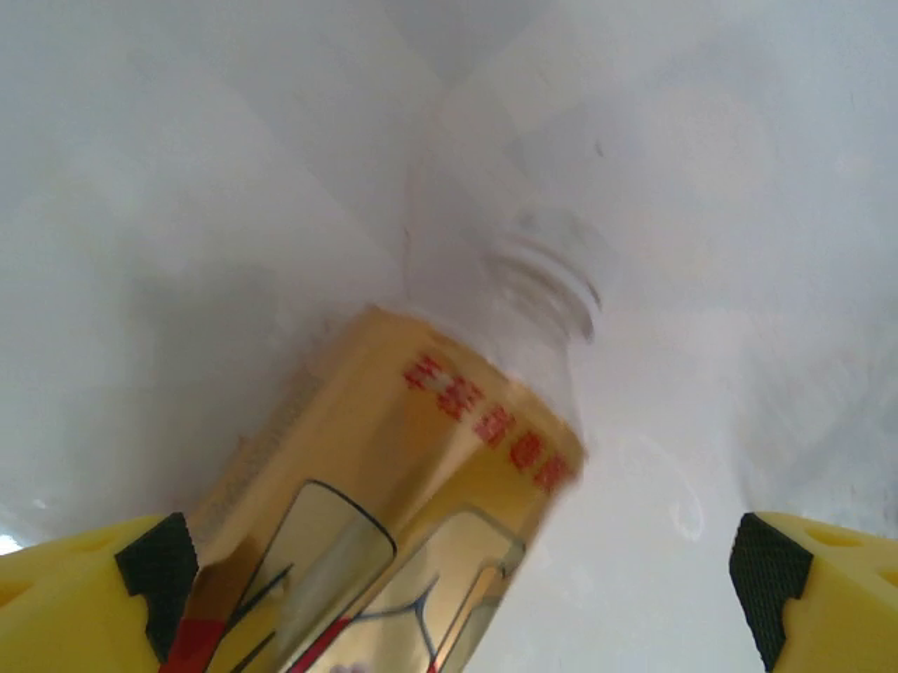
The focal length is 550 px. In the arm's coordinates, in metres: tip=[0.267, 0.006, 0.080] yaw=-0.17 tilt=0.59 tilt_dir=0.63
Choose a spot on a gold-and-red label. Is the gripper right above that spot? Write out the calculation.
Gold-and-red label: pixel (409, 505)
Going straight down, the gripper lands at: (359, 455)
Error right in the picture ≈ -0.007 m, ignoring height (the point only appears right of the landing spot because of the viewpoint)
Error up in the picture ≈ 0.005 m, ignoring height (the point only appears below the landing spot because of the viewpoint)
Picture right, in the arm's axes = (cos(yaw), sin(yaw)) = (cos(-0.17), sin(-0.17)) = (0.986, -0.169)
Picture up, in the arm's axes = (-sin(yaw), cos(yaw)) = (0.169, 0.986)
Move = error right × picture right + error up × picture up = -0.007 × (0.986, -0.169) + 0.005 × (0.169, 0.986) = (-0.006, 0.006) m
New position = tip + move = (0.267, 0.006) + (-0.006, 0.006) = (0.261, 0.012) m
Distance to move = √((-0.006)² + 0.006²) = 0.008 m
Lined up (within 0.02 m)? 0.008 < 0.02, so yes
